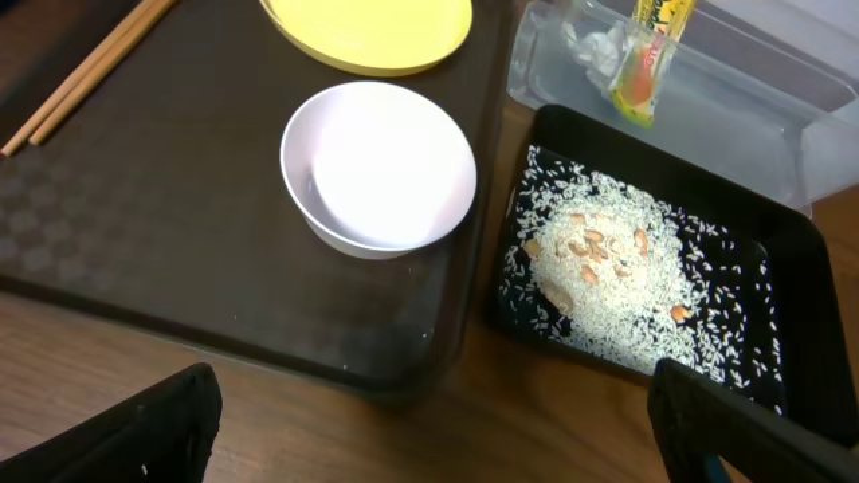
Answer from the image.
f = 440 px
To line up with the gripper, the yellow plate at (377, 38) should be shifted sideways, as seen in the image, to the right.
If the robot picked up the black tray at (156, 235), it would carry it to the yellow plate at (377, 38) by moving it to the right in the frame.
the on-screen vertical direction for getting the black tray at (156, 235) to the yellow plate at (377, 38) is up
